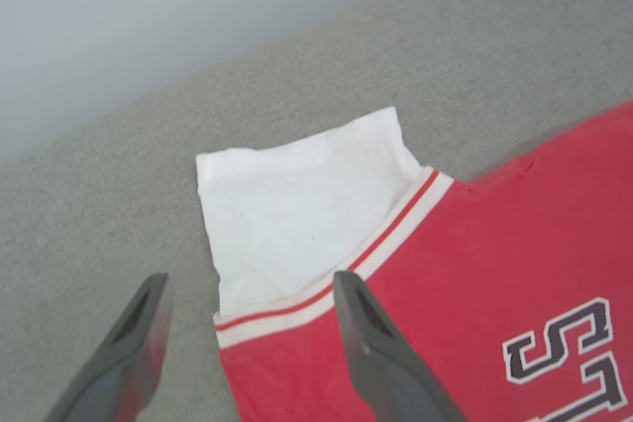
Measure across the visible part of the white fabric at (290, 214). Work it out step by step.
True size ≈ 13.9 cm
Endpoints: (208, 235), (408, 186)
Apparent size = sqrt((408 - 208)^2 + (235 - 186)^2) = 206 px
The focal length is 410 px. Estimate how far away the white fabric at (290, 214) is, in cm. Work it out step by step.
Distance from the camera = focal length * true size / apparent size = 410 * 13.9 / 206 = 27.7 cm
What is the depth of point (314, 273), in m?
0.25
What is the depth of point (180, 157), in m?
0.31
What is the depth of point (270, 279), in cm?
25.2
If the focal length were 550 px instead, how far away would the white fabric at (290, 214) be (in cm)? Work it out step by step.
Distance from the camera = focal length * true size / apparent size = 550 * 13.9 / 206 = 37.1 cm
